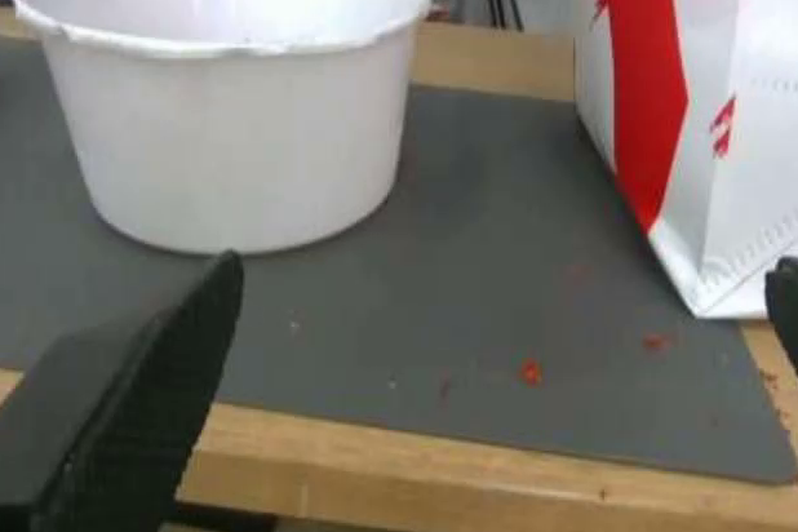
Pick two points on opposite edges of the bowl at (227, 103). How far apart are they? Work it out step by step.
Actual span ≈ 17.9 cm
Edges: (60, 103), (404, 103)
Span in the image = 404 − 60 = 344 px
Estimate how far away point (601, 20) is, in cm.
36.3
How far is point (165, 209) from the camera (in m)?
0.323
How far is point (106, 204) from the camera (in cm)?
34.0
